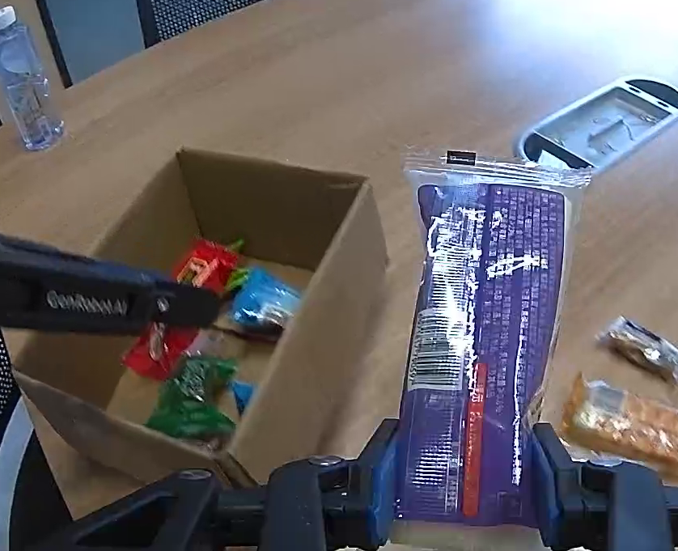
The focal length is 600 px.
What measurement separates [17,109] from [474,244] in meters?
0.686

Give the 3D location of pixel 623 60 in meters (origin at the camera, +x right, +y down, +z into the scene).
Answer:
(0.343, -0.274, 0.660)

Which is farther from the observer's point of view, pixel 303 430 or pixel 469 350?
pixel 303 430

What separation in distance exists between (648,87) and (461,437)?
0.637 meters

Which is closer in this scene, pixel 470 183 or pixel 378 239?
pixel 470 183

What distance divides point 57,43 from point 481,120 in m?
1.850

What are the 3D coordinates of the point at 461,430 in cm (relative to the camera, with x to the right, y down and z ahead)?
(2.6, 3.4, 12.9)

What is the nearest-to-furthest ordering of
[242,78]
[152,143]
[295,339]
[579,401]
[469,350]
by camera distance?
[469,350], [295,339], [579,401], [152,143], [242,78]

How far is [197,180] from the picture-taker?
0.445m

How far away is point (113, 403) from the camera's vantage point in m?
0.402

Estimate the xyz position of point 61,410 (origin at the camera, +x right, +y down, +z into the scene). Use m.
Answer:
(-0.162, 0.074, 0.314)

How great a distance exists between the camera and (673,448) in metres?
0.304

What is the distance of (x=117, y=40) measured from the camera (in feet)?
6.635

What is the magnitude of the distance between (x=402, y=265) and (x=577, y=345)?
0.484ft

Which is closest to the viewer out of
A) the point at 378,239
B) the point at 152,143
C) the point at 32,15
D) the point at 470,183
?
the point at 470,183

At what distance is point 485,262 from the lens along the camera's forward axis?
15.0 cm

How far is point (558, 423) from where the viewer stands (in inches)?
13.94

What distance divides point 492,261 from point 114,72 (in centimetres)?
81.0

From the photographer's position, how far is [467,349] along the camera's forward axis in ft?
0.453

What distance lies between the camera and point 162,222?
0.435 metres

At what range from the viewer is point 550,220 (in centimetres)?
15.4

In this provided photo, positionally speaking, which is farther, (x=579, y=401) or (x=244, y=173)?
(x=244, y=173)

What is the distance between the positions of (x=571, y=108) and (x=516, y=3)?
0.997 ft
